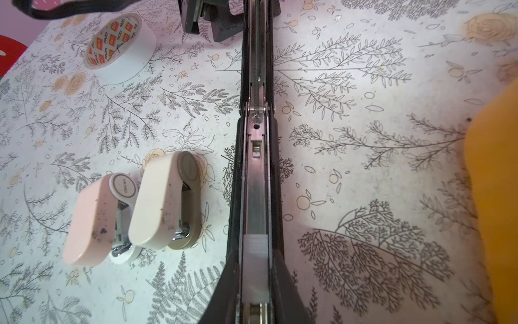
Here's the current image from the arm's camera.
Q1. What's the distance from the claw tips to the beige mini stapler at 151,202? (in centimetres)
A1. From the fingertips, the distance to the beige mini stapler at 151,202 comes to 7.1 cm.

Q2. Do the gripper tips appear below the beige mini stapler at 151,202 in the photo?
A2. Yes.

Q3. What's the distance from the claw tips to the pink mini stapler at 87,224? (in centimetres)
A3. From the fingertips, the distance to the pink mini stapler at 87,224 comes to 11.5 cm.

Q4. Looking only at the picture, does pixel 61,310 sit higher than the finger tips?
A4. No.

